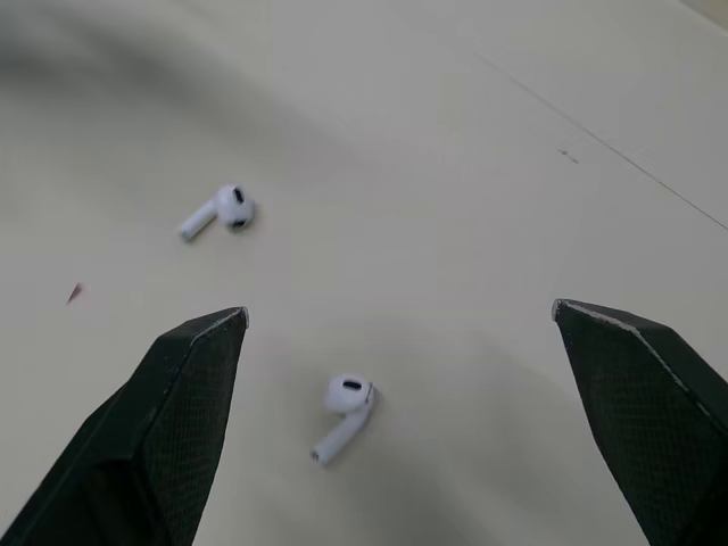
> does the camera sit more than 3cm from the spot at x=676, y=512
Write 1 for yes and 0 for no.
1
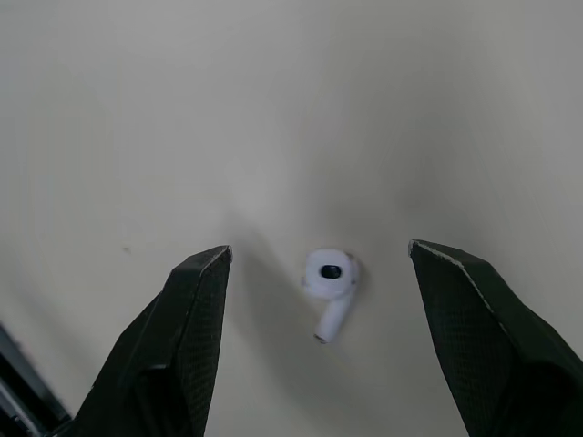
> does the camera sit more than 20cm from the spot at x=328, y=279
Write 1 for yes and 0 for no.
0
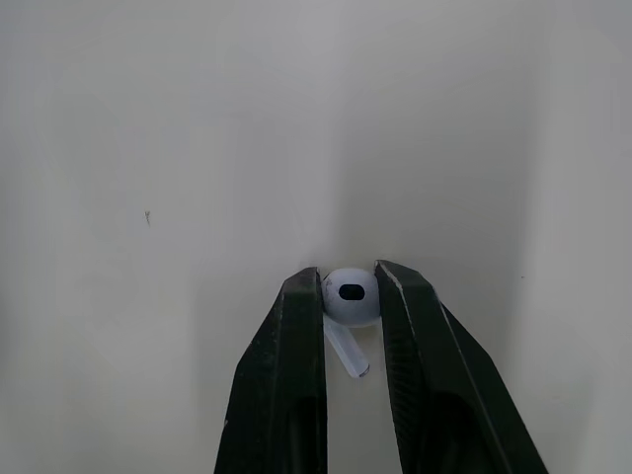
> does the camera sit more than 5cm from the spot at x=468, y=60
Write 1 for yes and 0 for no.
1
